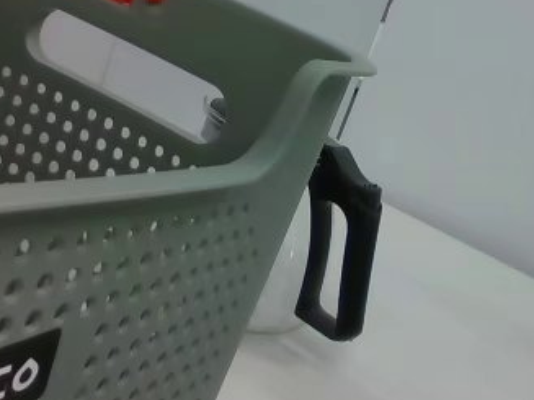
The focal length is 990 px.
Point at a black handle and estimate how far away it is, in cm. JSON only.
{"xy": [338, 182], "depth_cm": 55.0}
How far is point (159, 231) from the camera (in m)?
0.284
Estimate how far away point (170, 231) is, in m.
0.289
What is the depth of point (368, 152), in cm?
100.3
